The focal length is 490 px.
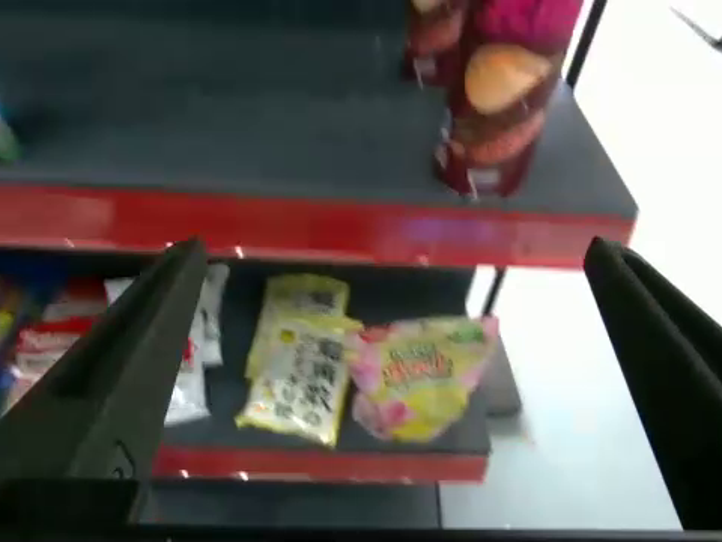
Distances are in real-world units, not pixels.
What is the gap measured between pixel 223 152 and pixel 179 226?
6.6 centimetres

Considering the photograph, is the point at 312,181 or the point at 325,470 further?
the point at 325,470

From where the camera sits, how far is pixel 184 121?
0.387m

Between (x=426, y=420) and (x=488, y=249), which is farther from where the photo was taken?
(x=426, y=420)

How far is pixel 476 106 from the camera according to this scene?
0.952 feet

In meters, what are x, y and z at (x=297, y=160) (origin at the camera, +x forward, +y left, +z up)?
(0.354, 0.045, 0.079)

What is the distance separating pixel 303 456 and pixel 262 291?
0.900ft

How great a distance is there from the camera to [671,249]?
1643 mm

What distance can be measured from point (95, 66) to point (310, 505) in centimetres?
83.6

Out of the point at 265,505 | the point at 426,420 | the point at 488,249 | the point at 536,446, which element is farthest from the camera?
the point at 536,446

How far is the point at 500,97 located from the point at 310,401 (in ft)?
1.628

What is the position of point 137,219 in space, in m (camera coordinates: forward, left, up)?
(0.329, 0.148, 0.034)

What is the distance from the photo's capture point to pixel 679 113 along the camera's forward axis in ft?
6.956

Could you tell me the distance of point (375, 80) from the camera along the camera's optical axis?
455 millimetres

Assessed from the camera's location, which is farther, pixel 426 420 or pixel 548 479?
pixel 548 479

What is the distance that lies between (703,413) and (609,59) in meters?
2.710

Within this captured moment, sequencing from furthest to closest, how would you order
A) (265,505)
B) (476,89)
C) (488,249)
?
(265,505)
(488,249)
(476,89)

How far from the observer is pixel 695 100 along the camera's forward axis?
2197 millimetres

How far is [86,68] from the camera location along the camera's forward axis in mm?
448

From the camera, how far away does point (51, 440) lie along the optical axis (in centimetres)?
6.9

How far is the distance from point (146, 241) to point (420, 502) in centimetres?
84.7

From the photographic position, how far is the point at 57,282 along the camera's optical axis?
2.575 feet

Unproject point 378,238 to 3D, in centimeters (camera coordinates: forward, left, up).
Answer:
(33.6, -1.2, 2.2)
